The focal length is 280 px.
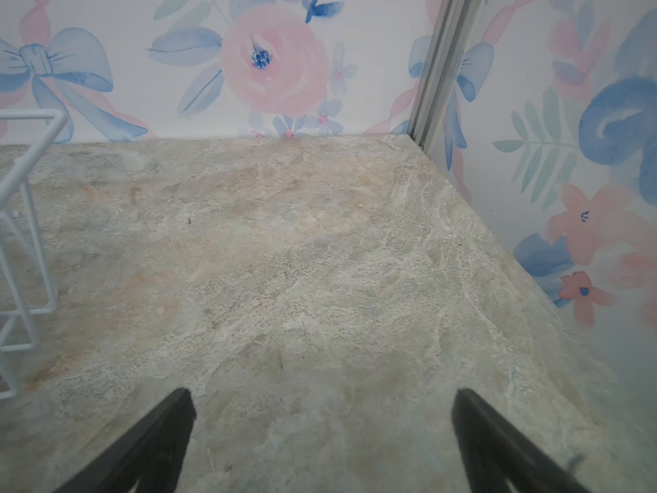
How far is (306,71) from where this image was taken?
385 mm

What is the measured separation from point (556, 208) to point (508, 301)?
124mm

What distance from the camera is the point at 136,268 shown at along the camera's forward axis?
0.223 m

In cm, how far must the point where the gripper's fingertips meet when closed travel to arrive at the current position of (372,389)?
9.6

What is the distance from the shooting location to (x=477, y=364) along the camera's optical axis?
19.6cm

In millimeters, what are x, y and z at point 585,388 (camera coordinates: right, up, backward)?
(177, -92, -193)

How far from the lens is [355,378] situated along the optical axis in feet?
0.593

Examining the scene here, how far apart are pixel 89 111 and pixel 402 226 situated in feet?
1.368

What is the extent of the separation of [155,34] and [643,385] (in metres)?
0.580

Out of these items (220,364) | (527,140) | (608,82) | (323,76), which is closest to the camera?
(220,364)

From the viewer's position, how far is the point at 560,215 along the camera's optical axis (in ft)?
0.926

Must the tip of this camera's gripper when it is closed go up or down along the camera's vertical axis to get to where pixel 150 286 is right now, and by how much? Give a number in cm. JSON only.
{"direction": "up", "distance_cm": 2.1}

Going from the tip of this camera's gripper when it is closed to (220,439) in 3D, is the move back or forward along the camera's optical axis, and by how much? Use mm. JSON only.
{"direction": "forward", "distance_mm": 59}

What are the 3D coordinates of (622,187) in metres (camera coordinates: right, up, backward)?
(0.243, 0.046, -0.233)

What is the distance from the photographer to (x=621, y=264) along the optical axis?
0.782 feet

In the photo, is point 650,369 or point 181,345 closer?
point 181,345

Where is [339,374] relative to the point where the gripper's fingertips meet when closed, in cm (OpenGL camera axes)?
(1.0, -2.9, -8.8)

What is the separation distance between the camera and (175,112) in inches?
14.86

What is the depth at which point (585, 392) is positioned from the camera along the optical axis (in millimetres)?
191

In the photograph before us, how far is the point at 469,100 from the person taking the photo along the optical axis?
0.381m

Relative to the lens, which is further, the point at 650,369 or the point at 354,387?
the point at 650,369

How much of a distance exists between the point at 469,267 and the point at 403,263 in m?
0.063

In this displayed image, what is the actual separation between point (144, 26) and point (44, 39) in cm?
10.7

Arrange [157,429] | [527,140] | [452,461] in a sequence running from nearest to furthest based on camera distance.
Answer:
[157,429] → [452,461] → [527,140]

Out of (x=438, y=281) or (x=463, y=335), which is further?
(x=438, y=281)

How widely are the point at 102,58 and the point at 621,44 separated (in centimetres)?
51.5

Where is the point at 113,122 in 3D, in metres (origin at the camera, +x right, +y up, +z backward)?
(-0.290, 0.156, -0.366)
